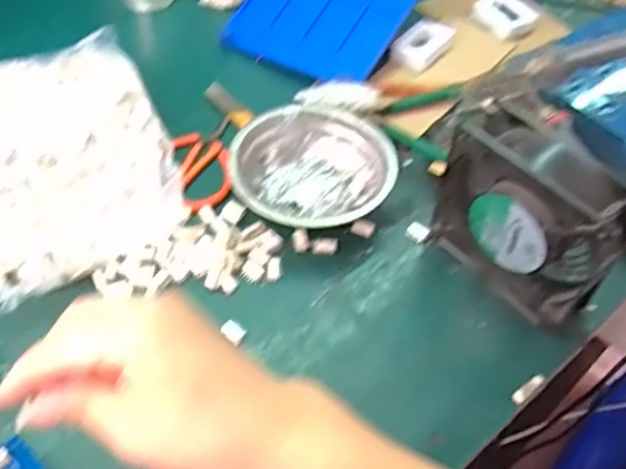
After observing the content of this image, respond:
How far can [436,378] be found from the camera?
0.430 meters

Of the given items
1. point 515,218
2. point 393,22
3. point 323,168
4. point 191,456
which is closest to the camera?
point 191,456

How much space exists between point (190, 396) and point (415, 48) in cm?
49.8

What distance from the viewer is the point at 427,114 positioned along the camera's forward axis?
0.582 m

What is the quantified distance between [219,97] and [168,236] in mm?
182

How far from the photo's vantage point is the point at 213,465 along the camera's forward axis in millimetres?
265

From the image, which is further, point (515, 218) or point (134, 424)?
point (515, 218)

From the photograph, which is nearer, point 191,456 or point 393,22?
point 191,456

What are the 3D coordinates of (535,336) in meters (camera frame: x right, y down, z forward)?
(0.155, 0.071, 0.450)

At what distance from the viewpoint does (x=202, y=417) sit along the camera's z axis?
261mm

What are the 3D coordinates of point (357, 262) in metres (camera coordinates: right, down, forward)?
(0.034, 0.021, 0.487)

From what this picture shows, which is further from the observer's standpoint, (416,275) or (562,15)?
(562,15)

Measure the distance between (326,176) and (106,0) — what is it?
1.286ft

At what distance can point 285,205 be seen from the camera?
0.510m

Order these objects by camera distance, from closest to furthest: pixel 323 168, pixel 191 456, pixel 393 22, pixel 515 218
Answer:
1. pixel 191 456
2. pixel 515 218
3. pixel 323 168
4. pixel 393 22

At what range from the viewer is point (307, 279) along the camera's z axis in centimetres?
47.4

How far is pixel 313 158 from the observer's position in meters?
0.550

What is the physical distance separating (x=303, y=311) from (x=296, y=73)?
27.7 centimetres

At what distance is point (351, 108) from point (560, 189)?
213mm

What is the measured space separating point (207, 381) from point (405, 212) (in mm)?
294

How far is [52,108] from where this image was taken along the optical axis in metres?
0.524

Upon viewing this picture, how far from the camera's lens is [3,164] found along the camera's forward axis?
50.3 centimetres

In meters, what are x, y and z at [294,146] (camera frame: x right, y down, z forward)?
(-0.016, -0.076, 0.546)
